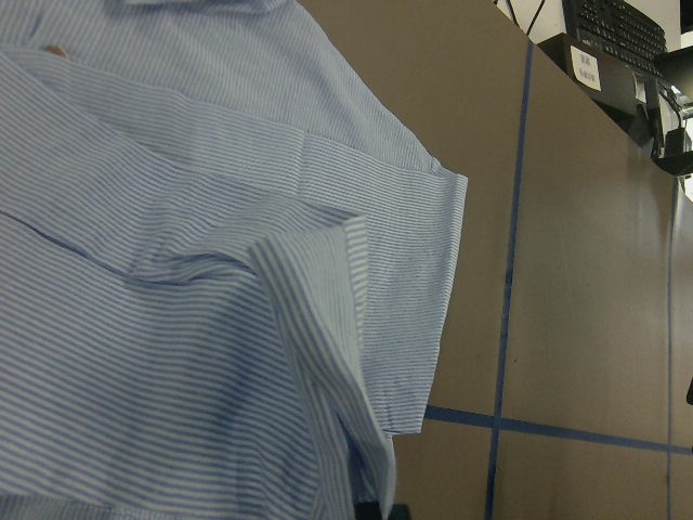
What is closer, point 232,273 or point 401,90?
point 232,273

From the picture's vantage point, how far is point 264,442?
269 mm

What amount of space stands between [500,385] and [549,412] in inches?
3.37

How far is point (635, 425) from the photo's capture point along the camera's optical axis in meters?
0.605

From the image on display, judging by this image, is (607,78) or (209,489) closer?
(209,489)

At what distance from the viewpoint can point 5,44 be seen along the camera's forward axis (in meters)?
0.223

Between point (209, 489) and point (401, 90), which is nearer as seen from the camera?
point (209, 489)

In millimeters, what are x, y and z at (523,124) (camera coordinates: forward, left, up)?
(513, -180, 141)

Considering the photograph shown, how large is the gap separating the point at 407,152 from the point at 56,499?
1.020ft

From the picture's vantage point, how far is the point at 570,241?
21.63 inches

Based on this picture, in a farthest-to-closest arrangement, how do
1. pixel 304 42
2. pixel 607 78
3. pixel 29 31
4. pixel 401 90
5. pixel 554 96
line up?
pixel 607 78 > pixel 554 96 > pixel 401 90 > pixel 304 42 > pixel 29 31

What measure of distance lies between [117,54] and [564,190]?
46.5cm

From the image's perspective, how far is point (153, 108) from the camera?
0.870 feet

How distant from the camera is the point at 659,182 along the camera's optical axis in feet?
2.435

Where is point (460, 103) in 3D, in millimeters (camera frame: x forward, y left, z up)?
(448, -101, 142)

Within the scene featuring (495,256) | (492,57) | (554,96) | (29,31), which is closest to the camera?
(29,31)

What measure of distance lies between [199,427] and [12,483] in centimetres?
8.2

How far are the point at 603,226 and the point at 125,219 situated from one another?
1.805ft

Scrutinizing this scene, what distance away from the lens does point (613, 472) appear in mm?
559

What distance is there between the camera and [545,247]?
1.688ft

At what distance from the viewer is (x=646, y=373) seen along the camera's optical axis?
64.5cm

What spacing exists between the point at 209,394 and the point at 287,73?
0.205 m

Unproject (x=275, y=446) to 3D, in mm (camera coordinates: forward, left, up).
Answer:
(269, 38, -98)
